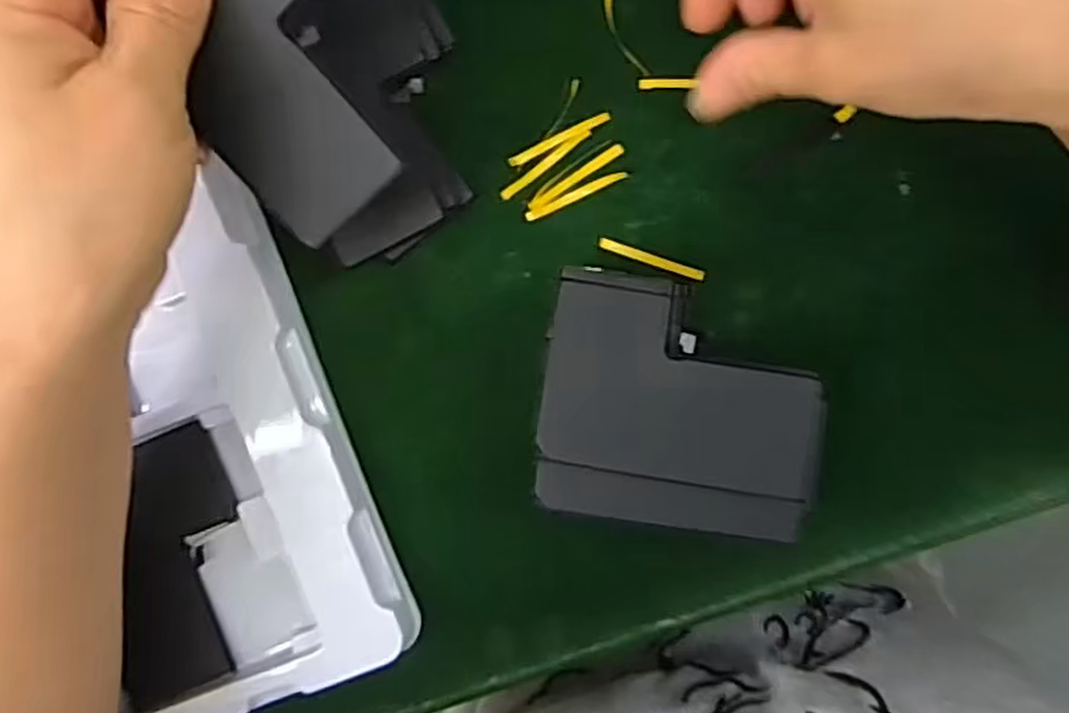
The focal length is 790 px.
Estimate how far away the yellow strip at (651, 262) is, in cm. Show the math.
Edge pixels: (598, 241), (704, 278)
True span ≈ 4.1 cm
Apparent span = sqrt((704 - 598)^2 + (278 - 241)^2) = 112 px
Depth = focal length * true span / apparent span = 790 * 4.1 / 112 = 28.9 cm
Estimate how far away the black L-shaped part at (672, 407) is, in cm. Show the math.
Edge pixels: (542, 381), (825, 422)
True span ≈ 9.8 cm
Apparent span = sqrt((825 - 542)^2 + (422 - 381)^2) = 286 px
Depth = focal length * true span / apparent span = 790 * 9.8 / 286 = 27.1 cm
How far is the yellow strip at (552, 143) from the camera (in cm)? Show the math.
Edge pixels: (510, 166), (608, 119)
True span ≈ 4.0 cm
Apparent span = sqrt((608 - 510)^2 + (166 - 119)^2) = 109 px
Depth = focal length * true span / apparent span = 790 * 4.0 / 109 = 29.0 cm
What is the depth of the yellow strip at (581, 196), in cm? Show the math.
Edge pixels: (524, 215), (628, 174)
True span ≈ 4.1 cm
Apparent span = sqrt((628 - 524)^2 + (215 - 174)^2) = 112 px
Depth = focal length * true span / apparent span = 790 * 4.1 / 112 = 28.9 cm
